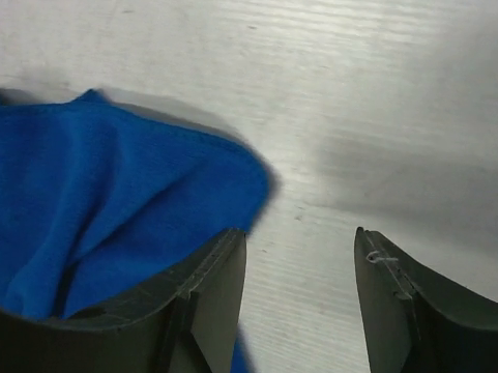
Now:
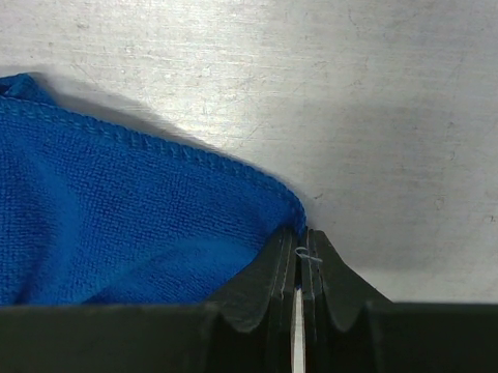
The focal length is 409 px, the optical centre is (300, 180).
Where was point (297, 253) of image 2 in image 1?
on the gripper
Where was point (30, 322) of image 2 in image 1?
on the gripper
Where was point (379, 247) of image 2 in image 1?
[441, 222]
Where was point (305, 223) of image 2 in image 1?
moved
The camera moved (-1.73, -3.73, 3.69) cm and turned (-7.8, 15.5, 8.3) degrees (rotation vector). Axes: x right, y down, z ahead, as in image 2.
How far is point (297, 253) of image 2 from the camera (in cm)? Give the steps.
Same point in image 1: it moves with the camera, so can't triangulate
Depth: about 12.1 cm
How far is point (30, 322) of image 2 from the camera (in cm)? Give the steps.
Same point in image 1: it moves with the camera, so can't triangulate
Depth: about 3.2 cm
